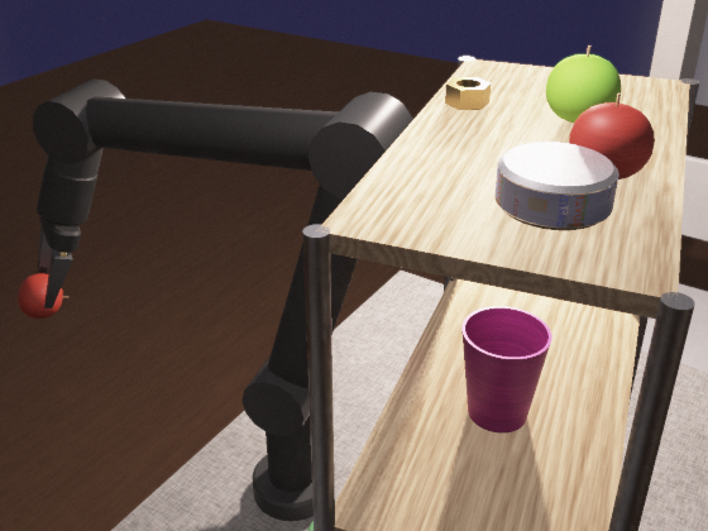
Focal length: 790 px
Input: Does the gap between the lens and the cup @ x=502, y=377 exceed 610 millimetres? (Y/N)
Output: Y
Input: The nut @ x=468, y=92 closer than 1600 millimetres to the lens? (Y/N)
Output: Y
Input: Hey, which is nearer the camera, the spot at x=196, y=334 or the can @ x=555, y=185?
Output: the can @ x=555, y=185
